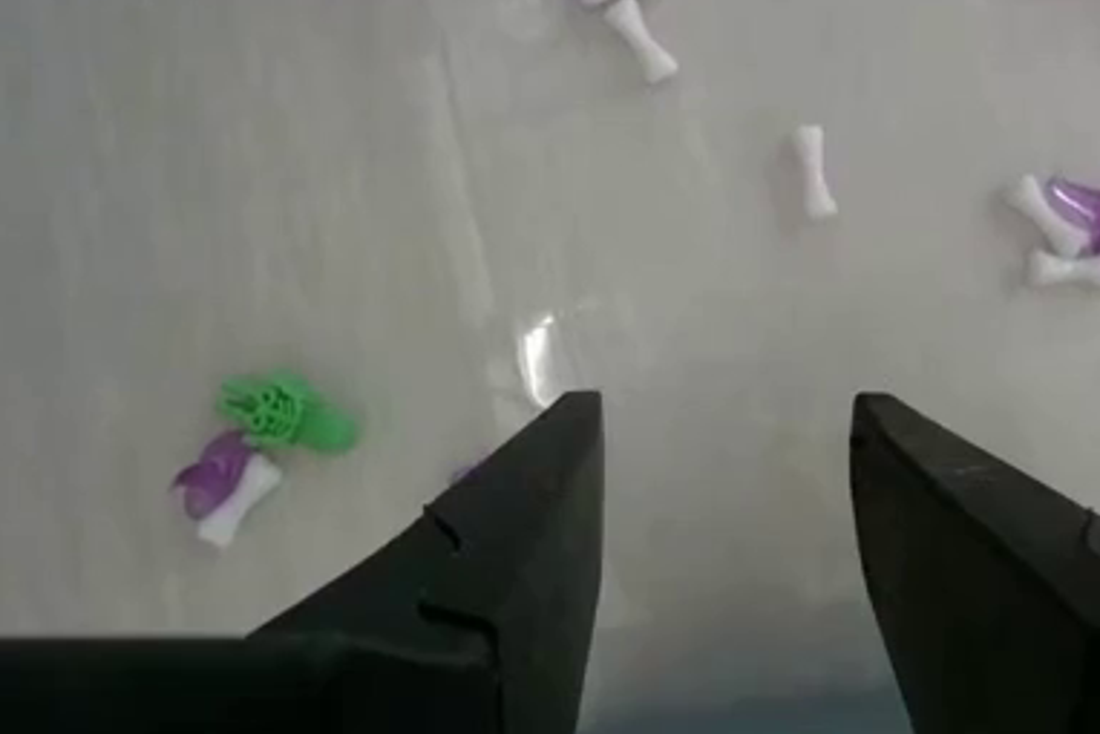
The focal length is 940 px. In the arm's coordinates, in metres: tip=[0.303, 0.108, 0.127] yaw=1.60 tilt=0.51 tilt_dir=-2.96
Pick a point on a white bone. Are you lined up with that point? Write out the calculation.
White bone: pixel (623, 15)
Going straight down, the gripper lands at: (747, 433)
Offset right in the image: about -0.033 m
Offset up in the image: about 0.111 m
Image right, in the arm's axes = (cos(yaw), sin(yaw)) = (cos(1.60), sin(1.60)) = (-0.029, 1.000)
Image up, in the arm's axes = (-sin(yaw), cos(yaw)) = (-1.000, -0.029)
Move = offset right * image right + offset up * image up = -0.033 * (-0.029, 1.000) + 0.111 * (-1.000, -0.029) = (-0.110, -0.036) m
Target = tip + move = (0.303, 0.108) + (-0.110, -0.036) = (0.193, 0.072) m
Length of the move = sqrt((-0.110)^2 + (-0.036)^2) = 0.116 m
Lined up (within 0.02 m)? 0.116 >= 0.02, so no
